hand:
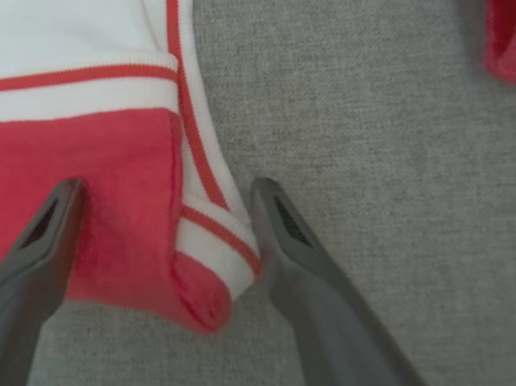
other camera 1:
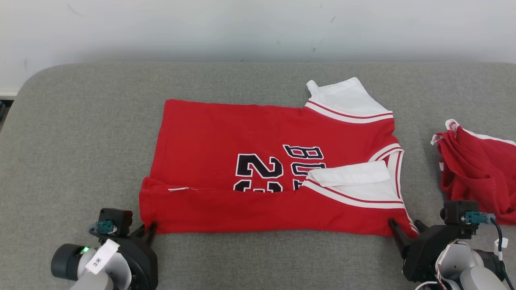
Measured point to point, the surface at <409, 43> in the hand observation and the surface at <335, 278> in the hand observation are 3 inches apart.
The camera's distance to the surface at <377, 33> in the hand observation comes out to 5 inches.
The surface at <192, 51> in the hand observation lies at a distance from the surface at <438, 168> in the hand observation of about 3 inches.
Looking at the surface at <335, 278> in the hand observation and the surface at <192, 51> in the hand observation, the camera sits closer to the surface at <335, 278> in the hand observation.
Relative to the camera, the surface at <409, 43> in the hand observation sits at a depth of 5 inches.
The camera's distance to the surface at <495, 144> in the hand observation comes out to 4 inches.
